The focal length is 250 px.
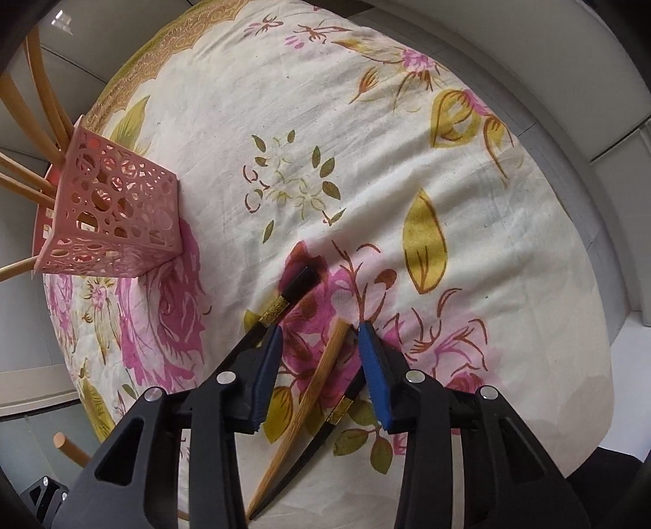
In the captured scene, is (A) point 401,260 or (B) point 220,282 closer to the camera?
(A) point 401,260

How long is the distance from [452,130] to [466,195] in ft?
0.137

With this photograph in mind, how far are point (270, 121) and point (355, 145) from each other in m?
0.063

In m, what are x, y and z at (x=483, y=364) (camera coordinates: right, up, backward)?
(0.086, -0.050, -0.106)

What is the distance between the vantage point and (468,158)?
0.366 feet

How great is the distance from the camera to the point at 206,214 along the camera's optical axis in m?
0.155

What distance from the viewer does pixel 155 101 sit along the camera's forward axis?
186mm

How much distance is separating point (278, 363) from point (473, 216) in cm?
12.0

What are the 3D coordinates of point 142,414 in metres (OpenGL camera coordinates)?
(-0.055, -0.045, -0.053)

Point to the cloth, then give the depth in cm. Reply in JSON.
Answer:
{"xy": [509, 285], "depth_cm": 10.4}

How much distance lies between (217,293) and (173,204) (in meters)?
0.076

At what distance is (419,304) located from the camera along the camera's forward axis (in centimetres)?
11.7

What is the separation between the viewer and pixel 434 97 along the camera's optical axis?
4.63 inches

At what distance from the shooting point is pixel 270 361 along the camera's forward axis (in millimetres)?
93

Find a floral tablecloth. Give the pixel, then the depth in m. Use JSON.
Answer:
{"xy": [468, 171], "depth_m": 0.111}

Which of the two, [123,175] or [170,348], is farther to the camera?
[170,348]

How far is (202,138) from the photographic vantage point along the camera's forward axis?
162mm

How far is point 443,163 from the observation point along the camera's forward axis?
0.379 ft

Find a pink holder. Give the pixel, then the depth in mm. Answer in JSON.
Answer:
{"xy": [118, 220], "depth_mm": 105}

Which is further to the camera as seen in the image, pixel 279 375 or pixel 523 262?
pixel 279 375
